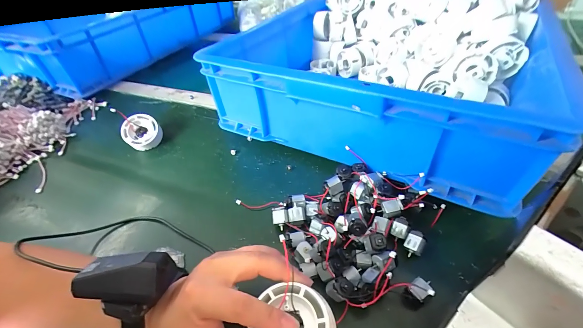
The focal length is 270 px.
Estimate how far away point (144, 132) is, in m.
0.423
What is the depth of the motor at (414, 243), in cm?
28.6
